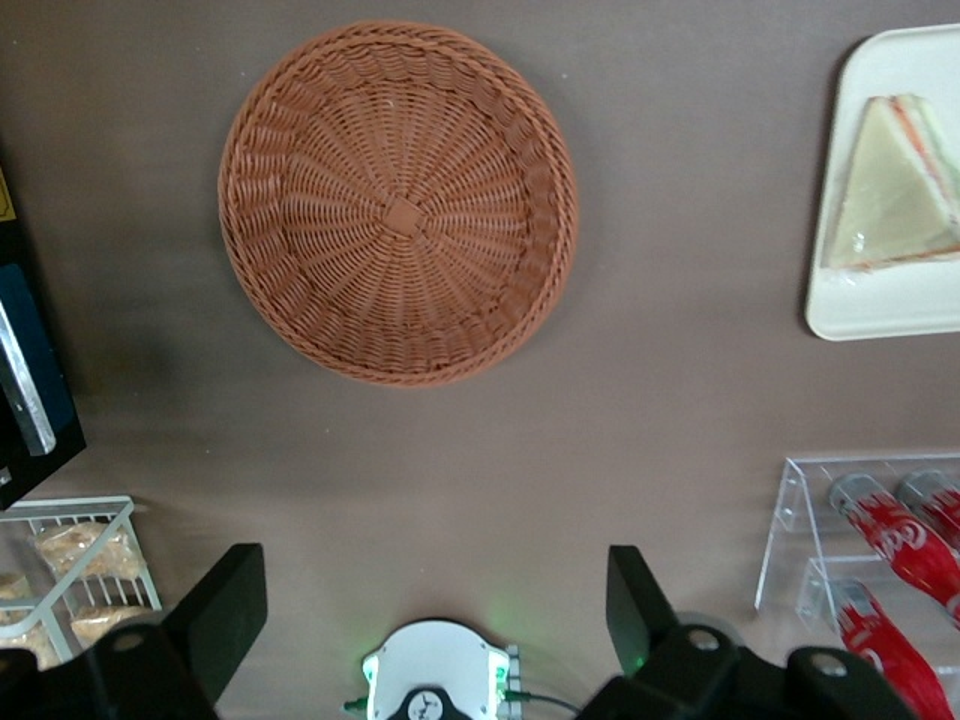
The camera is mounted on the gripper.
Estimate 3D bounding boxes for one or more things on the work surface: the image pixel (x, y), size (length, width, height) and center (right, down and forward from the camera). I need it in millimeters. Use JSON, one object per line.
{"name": "round wicker basket", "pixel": [398, 203], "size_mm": [282, 280, 59], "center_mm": [-67, -121, 500]}

